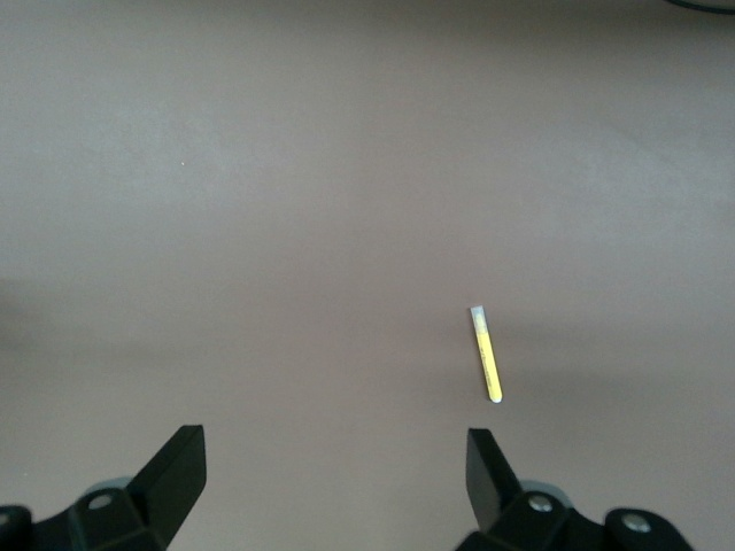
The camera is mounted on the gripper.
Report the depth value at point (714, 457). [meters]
Maybe 0.606 m.
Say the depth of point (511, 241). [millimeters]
Estimated at 566 mm.
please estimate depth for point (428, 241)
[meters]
Point (428, 241) sits about 0.564 m away.
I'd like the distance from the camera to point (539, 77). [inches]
Depth: 21.4 in.
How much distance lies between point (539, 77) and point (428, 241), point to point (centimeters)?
About 24.2 cm.
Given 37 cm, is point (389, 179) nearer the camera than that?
no
